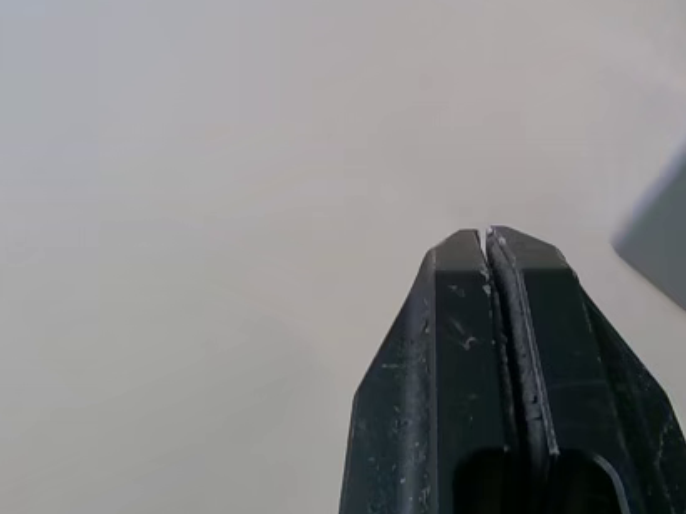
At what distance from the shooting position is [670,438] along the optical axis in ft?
0.199

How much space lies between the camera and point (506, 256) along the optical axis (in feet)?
0.262

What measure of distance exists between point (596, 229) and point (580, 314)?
0.094 metres

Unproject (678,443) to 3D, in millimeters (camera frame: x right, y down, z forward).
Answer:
(32, 18, 60)

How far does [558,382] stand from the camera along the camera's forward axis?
62 millimetres

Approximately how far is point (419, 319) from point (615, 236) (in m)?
0.099

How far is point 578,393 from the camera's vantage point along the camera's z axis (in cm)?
6.1

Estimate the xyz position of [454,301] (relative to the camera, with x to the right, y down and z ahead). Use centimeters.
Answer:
(1.2, 0.5, 7.1)

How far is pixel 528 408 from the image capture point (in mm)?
62

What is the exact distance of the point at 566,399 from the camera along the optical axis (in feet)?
0.198

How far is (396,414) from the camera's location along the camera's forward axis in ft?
0.210

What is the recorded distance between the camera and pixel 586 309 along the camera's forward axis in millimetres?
70

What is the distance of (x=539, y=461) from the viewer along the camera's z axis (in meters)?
0.059

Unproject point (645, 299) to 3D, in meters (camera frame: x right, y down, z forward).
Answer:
(0.070, 0.010, 0.146)
